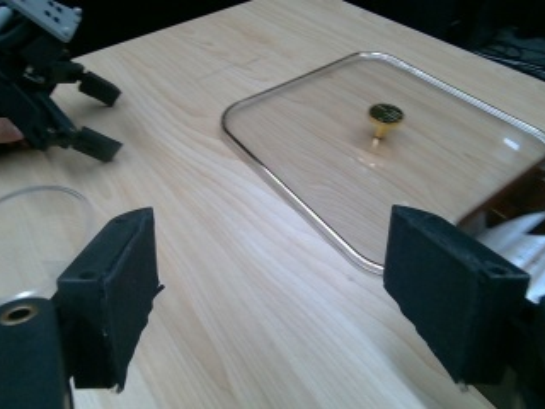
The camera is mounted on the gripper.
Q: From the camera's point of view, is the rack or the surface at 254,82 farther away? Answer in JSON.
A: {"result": null}
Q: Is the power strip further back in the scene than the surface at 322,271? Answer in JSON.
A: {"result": null}
